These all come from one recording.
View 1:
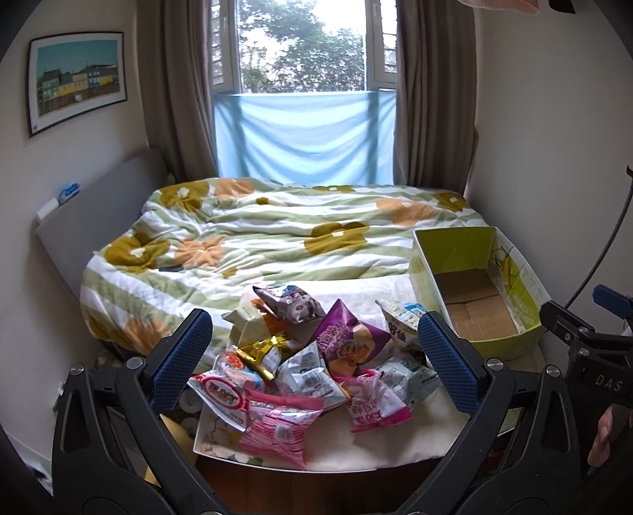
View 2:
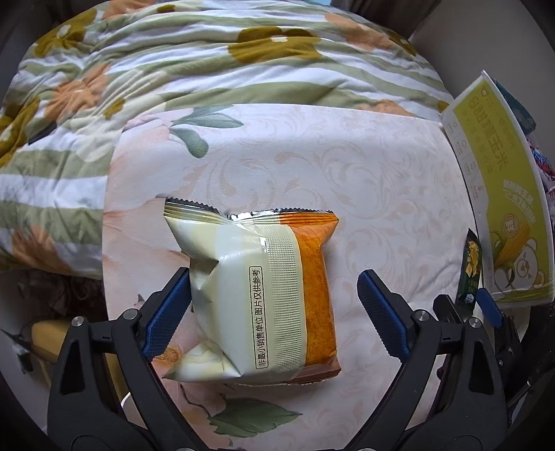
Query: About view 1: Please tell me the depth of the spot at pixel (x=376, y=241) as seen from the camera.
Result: The spot at pixel (x=376, y=241) sits about 102.5 cm away.
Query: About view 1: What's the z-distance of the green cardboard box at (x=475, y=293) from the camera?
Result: Estimated at 51.6 cm.
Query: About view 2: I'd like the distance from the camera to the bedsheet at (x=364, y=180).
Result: Roughly 17.7 cm from the viewpoint.
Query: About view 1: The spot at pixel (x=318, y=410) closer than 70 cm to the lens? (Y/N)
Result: Y
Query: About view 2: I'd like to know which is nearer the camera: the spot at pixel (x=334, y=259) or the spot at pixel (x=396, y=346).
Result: The spot at pixel (x=396, y=346) is nearer the lens.
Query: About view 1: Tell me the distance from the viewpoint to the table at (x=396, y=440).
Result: About 27.6 cm from the camera.
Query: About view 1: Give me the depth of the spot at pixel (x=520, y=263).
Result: The spot at pixel (x=520, y=263) sits about 41.8 cm away.
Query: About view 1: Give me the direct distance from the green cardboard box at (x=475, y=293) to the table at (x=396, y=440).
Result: Estimated: 41.3 cm.
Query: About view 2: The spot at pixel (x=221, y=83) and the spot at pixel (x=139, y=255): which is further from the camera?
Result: The spot at pixel (x=221, y=83) sits farther back.
